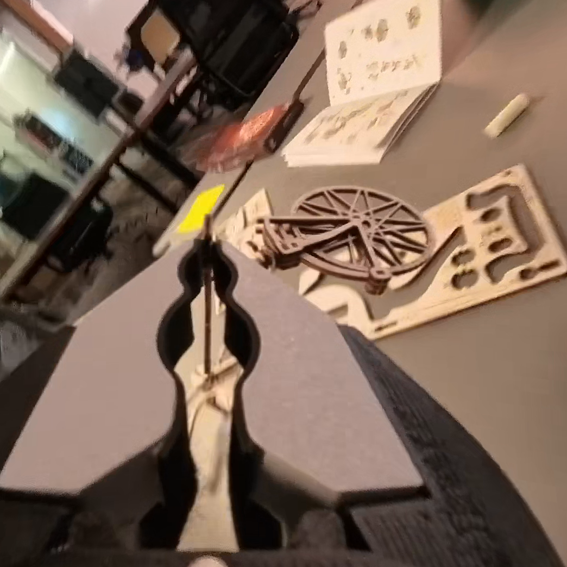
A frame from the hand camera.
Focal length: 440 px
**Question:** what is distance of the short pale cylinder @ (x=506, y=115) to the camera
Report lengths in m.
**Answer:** The short pale cylinder @ (x=506, y=115) lies at roughly 0.317 m from the camera.

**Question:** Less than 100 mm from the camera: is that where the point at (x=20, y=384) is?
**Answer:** Yes.

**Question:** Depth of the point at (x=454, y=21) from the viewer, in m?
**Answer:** The point at (x=454, y=21) has a depth from the camera of 0.462 m.

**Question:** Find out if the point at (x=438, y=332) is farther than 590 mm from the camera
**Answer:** No.

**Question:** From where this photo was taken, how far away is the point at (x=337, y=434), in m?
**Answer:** The point at (x=337, y=434) is at a depth of 0.075 m.

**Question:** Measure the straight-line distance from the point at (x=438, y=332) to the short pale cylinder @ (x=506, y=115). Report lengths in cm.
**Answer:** The straight-line distance between the point at (x=438, y=332) and the short pale cylinder @ (x=506, y=115) is 16.0 cm.

